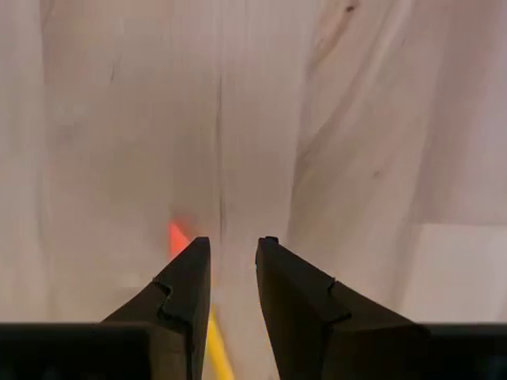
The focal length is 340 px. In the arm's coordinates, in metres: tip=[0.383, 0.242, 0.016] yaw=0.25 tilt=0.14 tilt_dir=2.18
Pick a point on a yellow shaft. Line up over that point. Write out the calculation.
Yellow shaft: at (217, 343)
Going straight down, the gripper lands at: (234, 226)
Offset right in the picture ≈ -0.006 m
Offset up in the picture ≈ -0.052 m
Picture right, in the arm's axes = (cos(yaw), sin(yaw)) = (cos(0.25), sin(0.25)) = (0.969, 0.247)
Picture up, in the arm's axes = (-sin(yaw), cos(yaw)) = (-0.247, 0.969)
Move = offset right · picture right + offset up · picture up = -0.006 · (0.969, 0.247) + (-0.052) · (-0.247, 0.969) = (0.007, -0.052) m
New position = tip + move = (0.383, 0.242) + (0.007, -0.052) = (0.390, 0.190) m
Length of the move = √(0.007² + (-0.052)²) = 0.052 m
Lined up before moving (within 0.02 m)? 0.052 ≥ 0.02, so no
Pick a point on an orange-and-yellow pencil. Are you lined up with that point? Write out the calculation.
Orange-and-yellow pencil: at (177, 238)
Going straight down, the gripper lands at: (234, 226)
Offset right in the picture ≈ -0.022 m
Offset up in the picture ≈ -0.005 m
Picture right, in the arm's axes = (cos(yaw), sin(yaw)) = (cos(0.25), sin(0.25)) = (0.969, 0.247)
Picture up, in the arm's axes = (-sin(yaw), cos(yaw)) = (-0.247, 0.969)
Move = offset right · picture right + offset up · picture up = -0.022 · (0.969, 0.247) + (-0.005) · (-0.247, 0.969) = (-0.020, -0.010) m
New position = tip + move = (0.383, 0.242) + (-0.020, -0.010) = (0.363, 0.232) m
Length of the move = √((-0.020)² + (-0.010)²) = 0.022 m
Lined up (within 0.02 m)? 0.022 ≥ 0.02, so no
